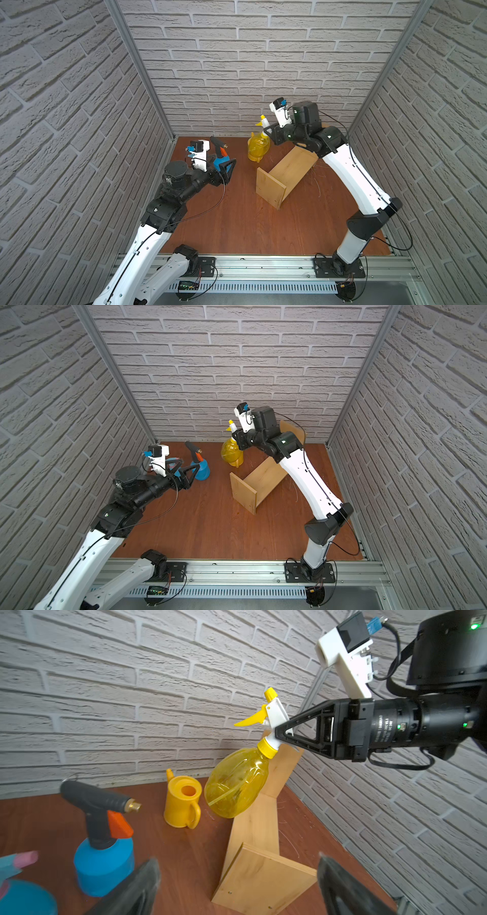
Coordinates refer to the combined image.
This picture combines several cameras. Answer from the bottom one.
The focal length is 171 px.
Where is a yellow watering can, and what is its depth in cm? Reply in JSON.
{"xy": [181, 806], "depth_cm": 47.3}
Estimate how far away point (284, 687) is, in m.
0.732
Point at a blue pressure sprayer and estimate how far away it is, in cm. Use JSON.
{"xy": [104, 863], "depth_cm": 30.6}
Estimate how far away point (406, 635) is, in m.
0.559
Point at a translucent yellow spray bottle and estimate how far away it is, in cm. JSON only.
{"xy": [237, 784], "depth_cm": 26.8}
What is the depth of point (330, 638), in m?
0.189
